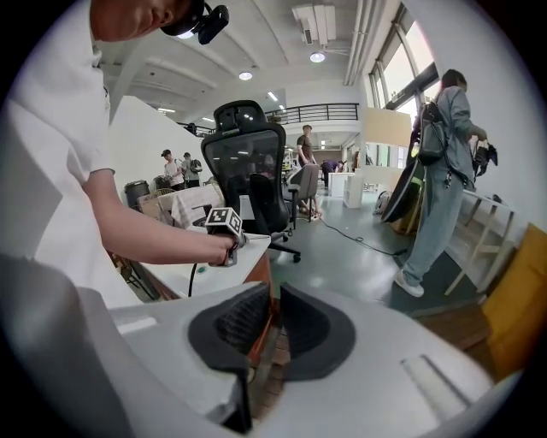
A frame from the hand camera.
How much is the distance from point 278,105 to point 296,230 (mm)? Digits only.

6825

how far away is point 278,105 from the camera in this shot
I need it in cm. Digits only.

522.5

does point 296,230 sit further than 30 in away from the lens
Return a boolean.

true

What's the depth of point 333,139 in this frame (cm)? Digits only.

519.0

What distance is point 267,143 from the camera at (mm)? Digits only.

630

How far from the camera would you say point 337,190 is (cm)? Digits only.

323.4

